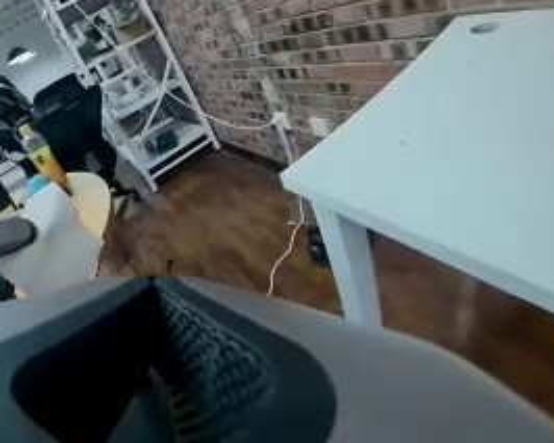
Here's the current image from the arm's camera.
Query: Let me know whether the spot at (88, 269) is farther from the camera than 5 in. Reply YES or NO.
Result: YES
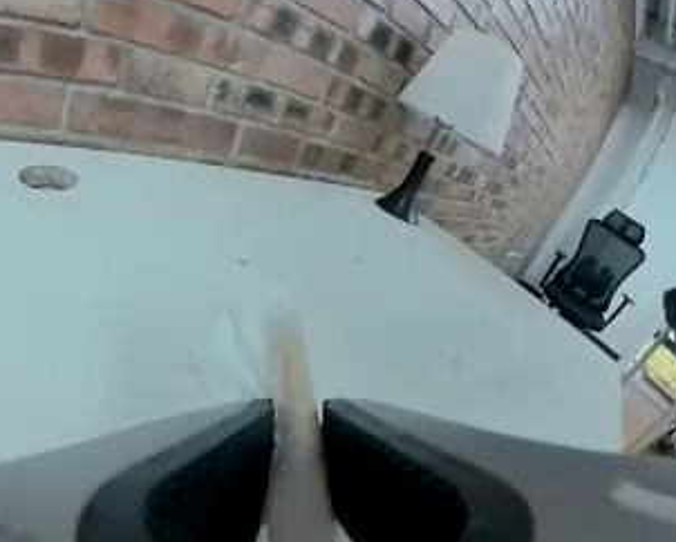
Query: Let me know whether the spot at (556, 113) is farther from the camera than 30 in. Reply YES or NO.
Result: YES
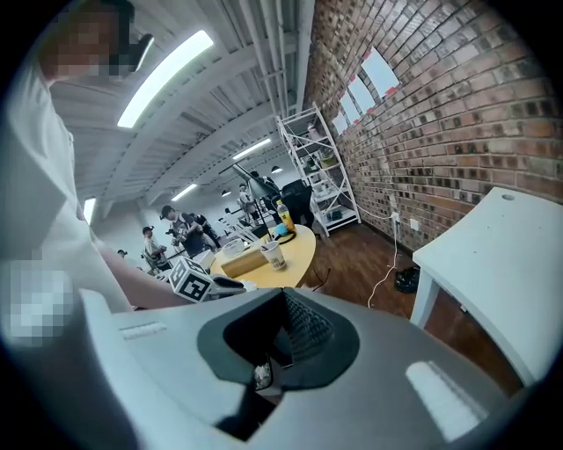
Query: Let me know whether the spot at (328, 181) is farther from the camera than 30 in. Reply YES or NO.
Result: YES
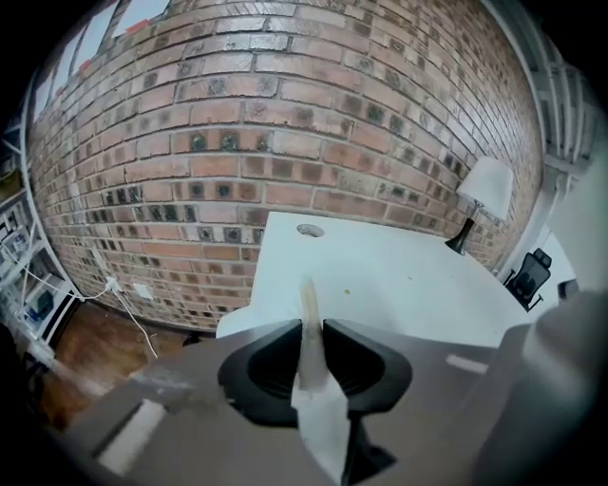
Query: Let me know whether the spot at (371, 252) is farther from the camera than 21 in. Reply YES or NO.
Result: NO
